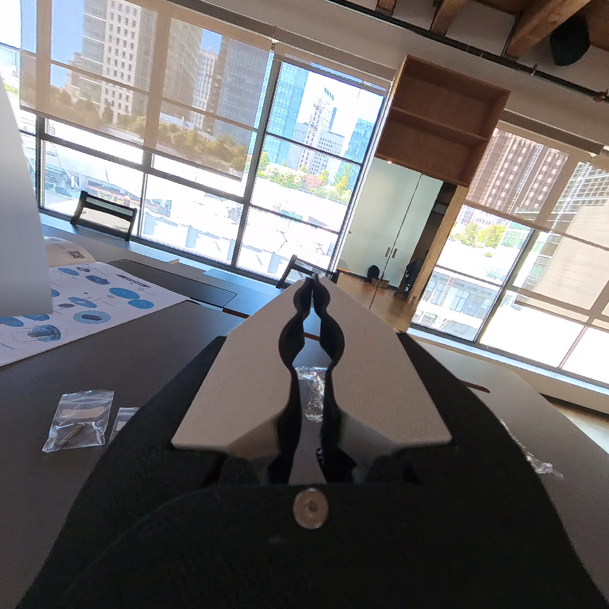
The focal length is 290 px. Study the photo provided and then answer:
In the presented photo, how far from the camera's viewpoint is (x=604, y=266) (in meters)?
3.363

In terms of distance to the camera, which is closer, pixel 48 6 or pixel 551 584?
pixel 551 584

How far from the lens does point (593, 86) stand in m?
2.617

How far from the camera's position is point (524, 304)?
11.799ft

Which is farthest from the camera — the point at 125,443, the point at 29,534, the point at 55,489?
the point at 55,489

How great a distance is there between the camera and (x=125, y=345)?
371mm

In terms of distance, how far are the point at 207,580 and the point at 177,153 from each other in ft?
13.387

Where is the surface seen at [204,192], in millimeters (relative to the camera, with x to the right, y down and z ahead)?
(-1184, -1336, 3548)

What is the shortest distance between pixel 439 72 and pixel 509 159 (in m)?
1.257

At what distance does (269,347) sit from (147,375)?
0.976 ft

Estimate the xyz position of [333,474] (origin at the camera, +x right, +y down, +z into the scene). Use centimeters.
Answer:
(2.7, 15.7, 27.0)

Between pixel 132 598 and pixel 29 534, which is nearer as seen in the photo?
pixel 132 598

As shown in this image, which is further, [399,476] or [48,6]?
[48,6]

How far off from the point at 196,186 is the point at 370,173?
2060 mm

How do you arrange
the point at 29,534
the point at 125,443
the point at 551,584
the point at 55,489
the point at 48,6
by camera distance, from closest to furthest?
the point at 551,584, the point at 125,443, the point at 29,534, the point at 55,489, the point at 48,6

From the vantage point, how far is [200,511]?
5.1cm

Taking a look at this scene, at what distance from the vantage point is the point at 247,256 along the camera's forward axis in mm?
3756

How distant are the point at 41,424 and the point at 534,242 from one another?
4357 mm

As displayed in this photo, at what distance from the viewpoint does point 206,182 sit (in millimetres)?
3506

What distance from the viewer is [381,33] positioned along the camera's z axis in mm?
2663

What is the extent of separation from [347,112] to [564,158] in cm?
237.5

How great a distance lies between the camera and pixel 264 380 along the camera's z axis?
8.0cm

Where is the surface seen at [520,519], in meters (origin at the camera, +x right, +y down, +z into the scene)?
(0.038, 0.038, 0.051)
